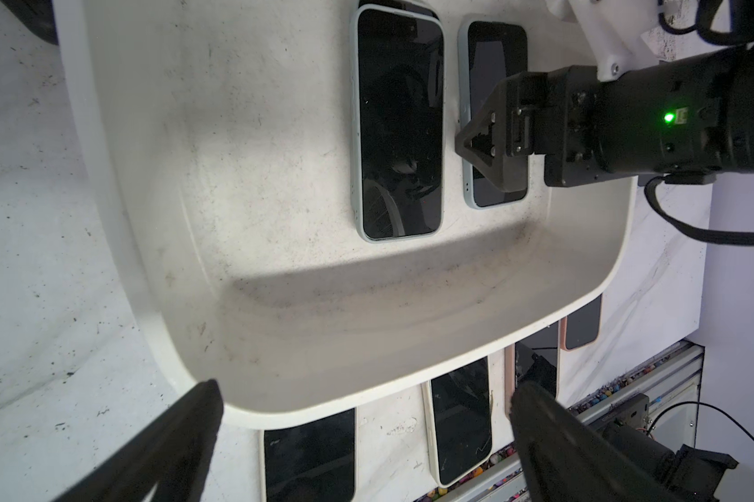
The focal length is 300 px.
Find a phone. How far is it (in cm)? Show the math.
Position in the image: (306, 454)
Opposite edges: (260, 455), (354, 455)
Apparent span = 354 − 260 = 94 px
Physical span ≈ 7.8 cm
Depth = focal length × physical span ÷ apparent span = 300 × 7.8 ÷ 94 = 24.9 cm
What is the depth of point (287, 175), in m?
0.210
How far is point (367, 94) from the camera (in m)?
0.216
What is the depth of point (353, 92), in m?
0.214
